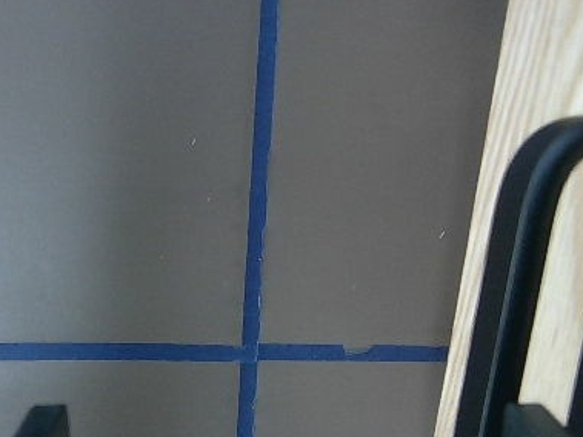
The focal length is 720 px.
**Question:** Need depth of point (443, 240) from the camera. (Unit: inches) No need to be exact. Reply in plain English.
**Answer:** That's 16 inches.

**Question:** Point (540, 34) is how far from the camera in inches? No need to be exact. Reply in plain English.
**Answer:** 10 inches.

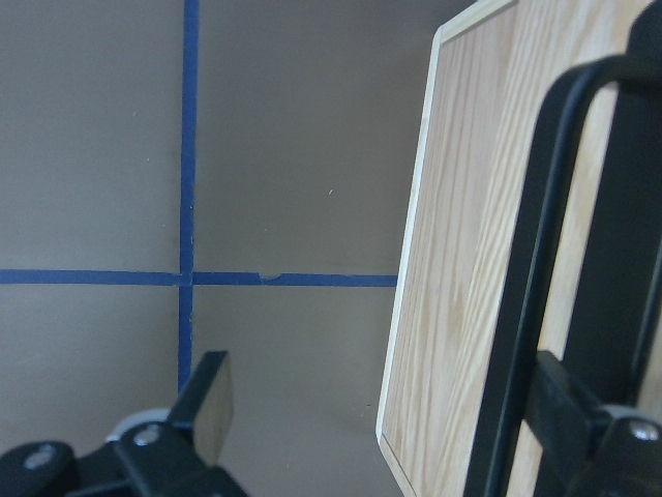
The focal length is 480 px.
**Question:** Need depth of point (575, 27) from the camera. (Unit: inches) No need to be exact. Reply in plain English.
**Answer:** That's 9 inches.

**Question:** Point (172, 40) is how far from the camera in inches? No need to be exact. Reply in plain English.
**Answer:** 13 inches.

